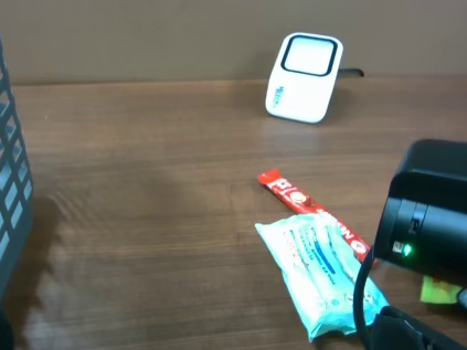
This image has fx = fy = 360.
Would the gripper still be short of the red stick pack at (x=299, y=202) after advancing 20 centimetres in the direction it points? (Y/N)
Y
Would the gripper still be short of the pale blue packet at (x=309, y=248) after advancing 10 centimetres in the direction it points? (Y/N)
Y
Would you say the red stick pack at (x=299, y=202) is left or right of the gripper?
right
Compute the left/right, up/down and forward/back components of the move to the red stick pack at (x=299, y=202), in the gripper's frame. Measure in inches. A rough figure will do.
4 right / 4 down / 11 forward
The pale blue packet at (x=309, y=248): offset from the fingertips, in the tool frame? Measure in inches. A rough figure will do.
4 right / 4 down / 8 forward
